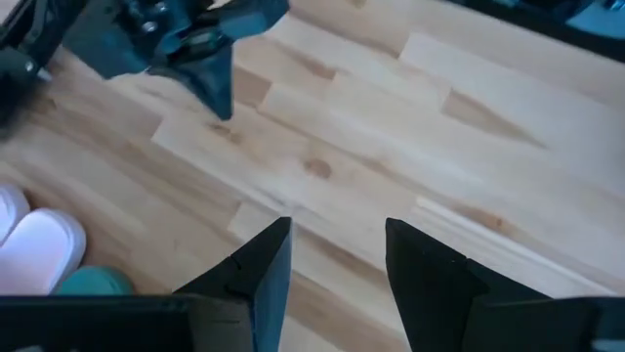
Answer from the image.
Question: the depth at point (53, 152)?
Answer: Roughly 39.7 centimeters.

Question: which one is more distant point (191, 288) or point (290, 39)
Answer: Point (290, 39) is farther.

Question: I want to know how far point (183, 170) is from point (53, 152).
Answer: 18.0 centimeters or so.

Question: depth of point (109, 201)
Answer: Close to 37.4 centimeters.

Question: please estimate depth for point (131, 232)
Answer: The depth is 36.3 centimeters.

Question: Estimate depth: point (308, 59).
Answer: It's 38.3 centimeters away.

